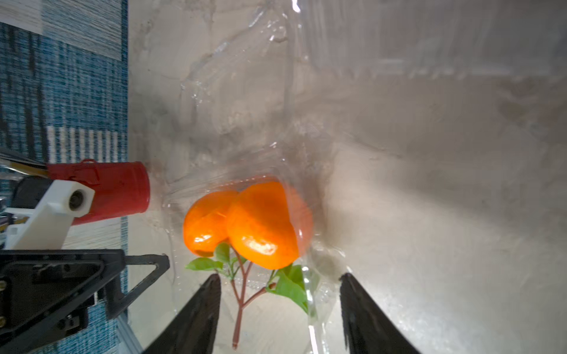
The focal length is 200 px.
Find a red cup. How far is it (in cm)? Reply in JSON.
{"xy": [119, 181], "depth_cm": 32.5}
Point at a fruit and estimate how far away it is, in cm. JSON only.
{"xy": [205, 234], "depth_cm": 15.3}
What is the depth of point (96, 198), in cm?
30.1
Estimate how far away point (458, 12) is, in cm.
11.2
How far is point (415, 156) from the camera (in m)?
0.128
